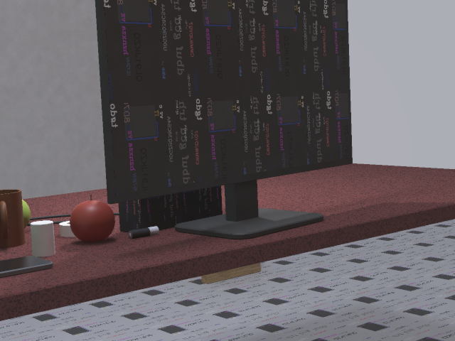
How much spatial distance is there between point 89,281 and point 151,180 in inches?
8.80

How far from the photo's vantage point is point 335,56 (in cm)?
152.5

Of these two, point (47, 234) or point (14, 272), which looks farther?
point (47, 234)

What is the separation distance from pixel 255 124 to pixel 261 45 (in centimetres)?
13.5

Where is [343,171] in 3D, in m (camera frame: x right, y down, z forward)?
(0.305, 0.003, 2.149)

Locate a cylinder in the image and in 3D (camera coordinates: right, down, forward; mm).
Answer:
(43, 239), at (-269, 100, 1188)

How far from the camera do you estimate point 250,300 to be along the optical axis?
10.628 feet

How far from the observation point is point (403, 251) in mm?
4013

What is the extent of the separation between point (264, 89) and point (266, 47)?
7.3 centimetres

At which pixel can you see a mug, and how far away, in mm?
(11, 219), 1278 mm

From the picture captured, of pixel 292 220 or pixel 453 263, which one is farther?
pixel 453 263

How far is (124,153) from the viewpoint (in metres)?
1.176

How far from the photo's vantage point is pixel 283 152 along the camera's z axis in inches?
56.23

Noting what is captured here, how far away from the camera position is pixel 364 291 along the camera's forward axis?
328.9cm

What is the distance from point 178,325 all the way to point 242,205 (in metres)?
1.660

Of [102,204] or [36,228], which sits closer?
[36,228]

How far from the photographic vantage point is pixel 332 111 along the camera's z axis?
5.003 feet

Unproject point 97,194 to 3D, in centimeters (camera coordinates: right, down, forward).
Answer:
(-30.4, 5.6, 190.8)

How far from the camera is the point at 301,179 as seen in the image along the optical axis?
2.017 meters
